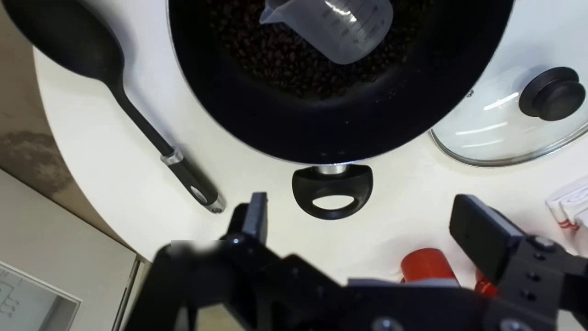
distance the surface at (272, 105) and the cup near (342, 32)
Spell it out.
eleven centimetres
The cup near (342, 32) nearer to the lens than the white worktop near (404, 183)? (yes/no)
yes
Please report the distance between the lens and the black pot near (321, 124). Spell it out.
thirty-six centimetres
